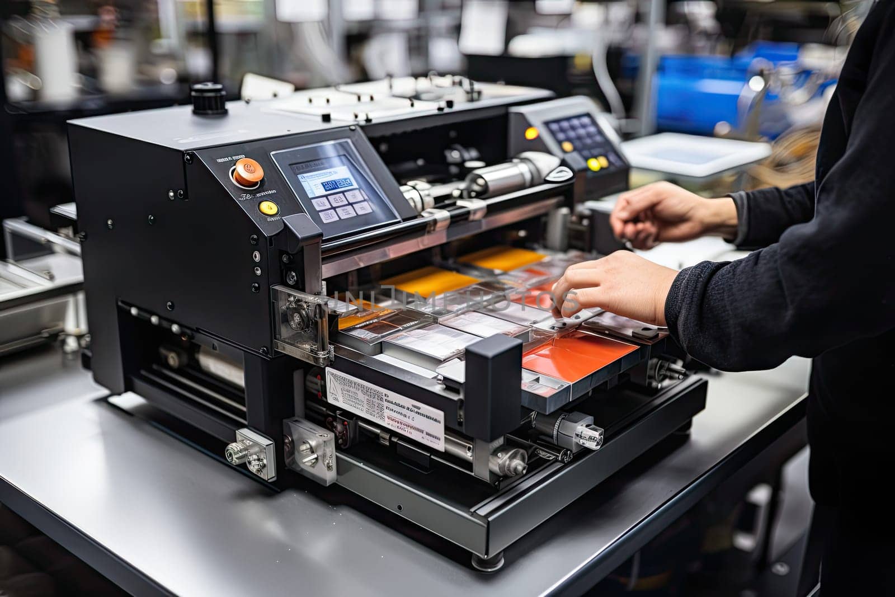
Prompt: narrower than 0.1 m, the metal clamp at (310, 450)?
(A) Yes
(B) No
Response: (A) Yes

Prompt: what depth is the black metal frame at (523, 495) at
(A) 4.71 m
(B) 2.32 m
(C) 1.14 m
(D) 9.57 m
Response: (C) 1.14 m

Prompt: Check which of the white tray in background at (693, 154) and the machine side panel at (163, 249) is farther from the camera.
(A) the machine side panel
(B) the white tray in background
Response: (B) the white tray in background

